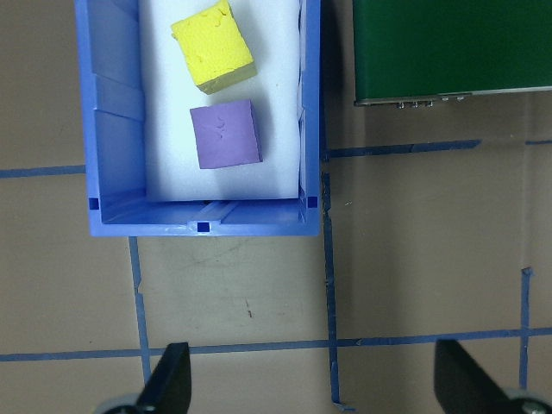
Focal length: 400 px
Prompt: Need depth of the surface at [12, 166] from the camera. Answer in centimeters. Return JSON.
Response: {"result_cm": 48.9}

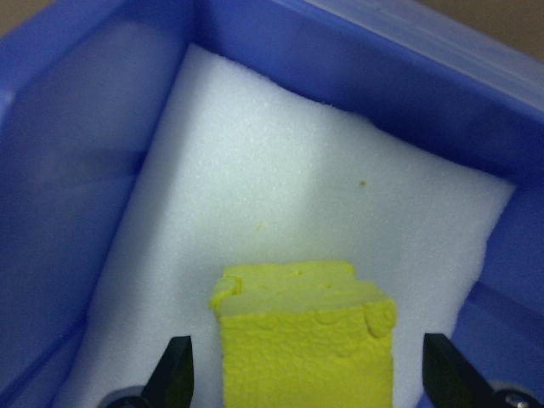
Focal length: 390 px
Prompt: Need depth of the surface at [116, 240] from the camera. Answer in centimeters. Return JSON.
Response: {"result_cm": 16.7}

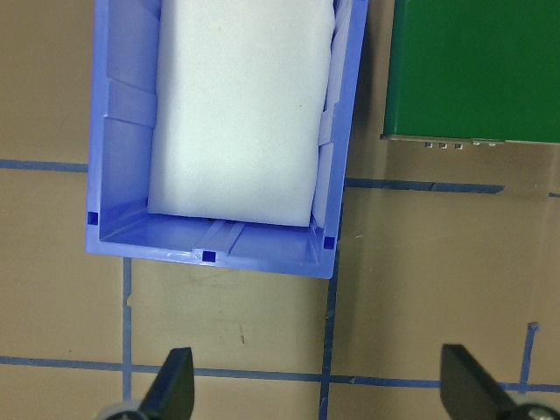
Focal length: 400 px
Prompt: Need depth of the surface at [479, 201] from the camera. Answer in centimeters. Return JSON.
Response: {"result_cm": 45.4}

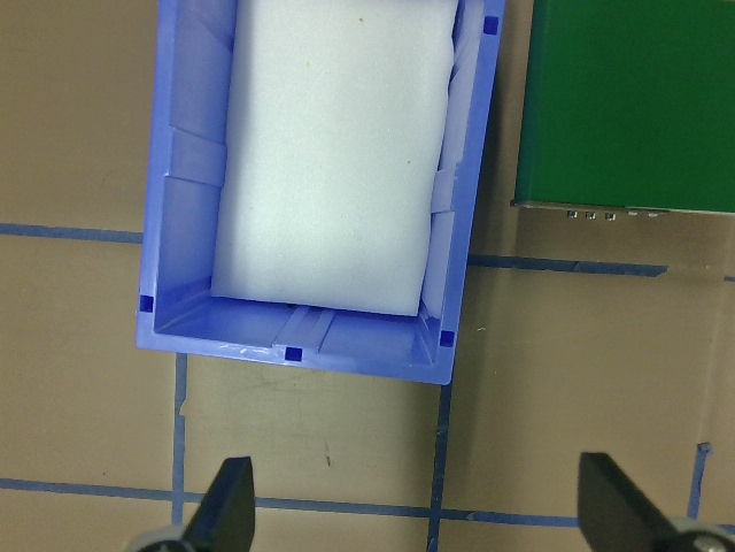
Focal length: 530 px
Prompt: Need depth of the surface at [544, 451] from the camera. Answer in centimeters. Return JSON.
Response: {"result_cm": 48.6}

